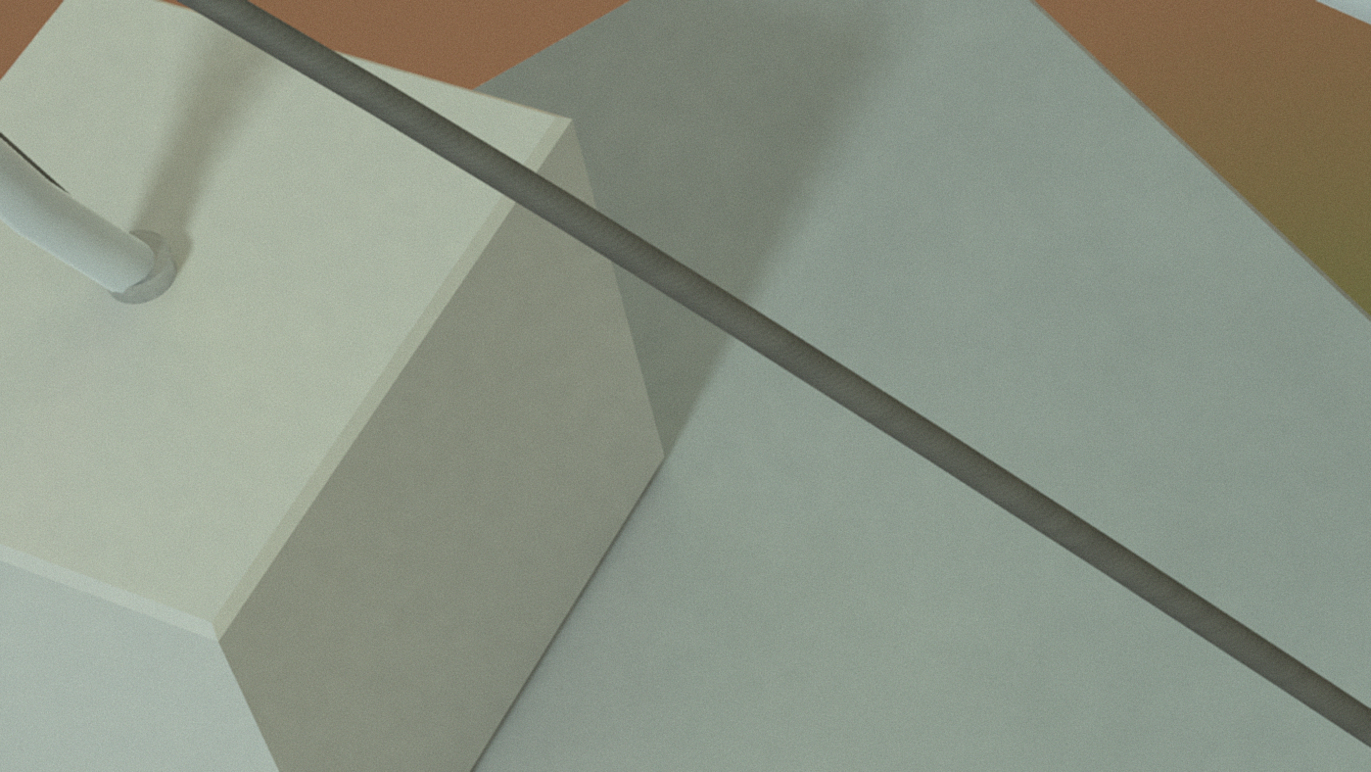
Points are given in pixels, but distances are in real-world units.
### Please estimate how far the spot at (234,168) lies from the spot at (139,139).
Just about 0.022m.

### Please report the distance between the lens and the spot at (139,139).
Maybe 0.671m.

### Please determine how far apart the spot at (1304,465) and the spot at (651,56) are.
approx 0.190m

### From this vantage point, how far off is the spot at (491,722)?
Maybe 0.702m.

